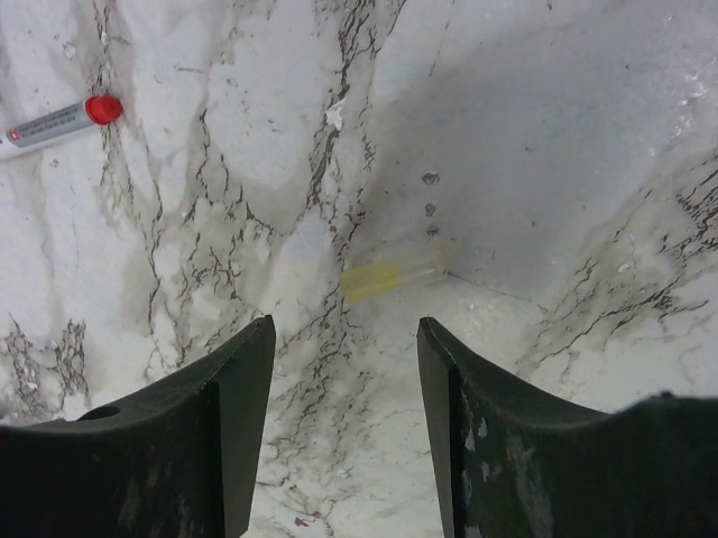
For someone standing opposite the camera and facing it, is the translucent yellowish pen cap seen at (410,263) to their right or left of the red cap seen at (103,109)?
Left
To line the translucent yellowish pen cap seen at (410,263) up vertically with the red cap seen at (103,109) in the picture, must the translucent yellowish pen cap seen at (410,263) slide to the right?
No
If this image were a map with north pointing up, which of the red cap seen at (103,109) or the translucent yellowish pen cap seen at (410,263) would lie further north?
The red cap
